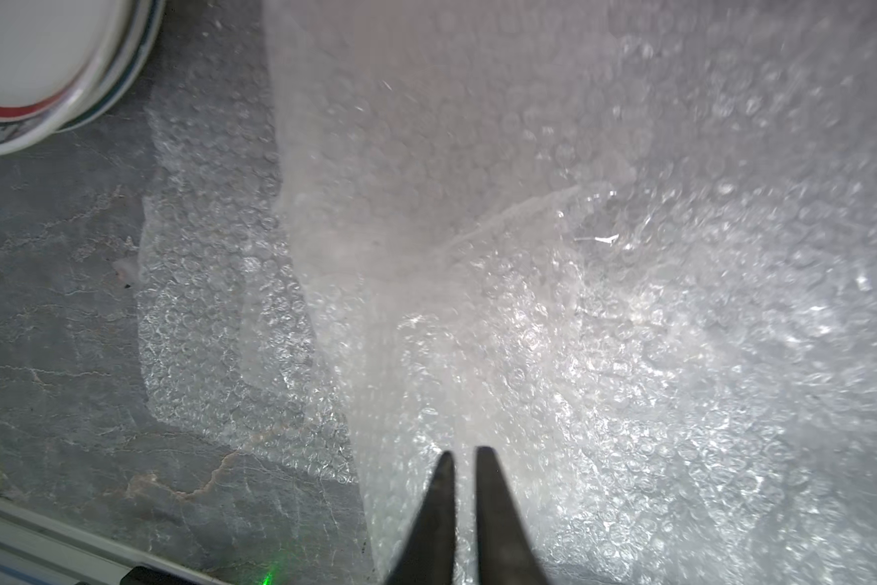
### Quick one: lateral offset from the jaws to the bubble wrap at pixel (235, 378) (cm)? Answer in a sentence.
The horizontal offset in the image from the tool tip to the bubble wrap at pixel (235, 378) is 15.4 cm left.

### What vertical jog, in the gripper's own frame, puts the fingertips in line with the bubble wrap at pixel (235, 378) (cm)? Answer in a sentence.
The TCP, moving up or down in the gripper's frame to center on the bubble wrap at pixel (235, 378), needs to go 6.3 cm down.

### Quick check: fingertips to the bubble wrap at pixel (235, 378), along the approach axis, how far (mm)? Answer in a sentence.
The fingertips would come level with the bubble wrap at pixel (235, 378) after a forward move of 114 mm.

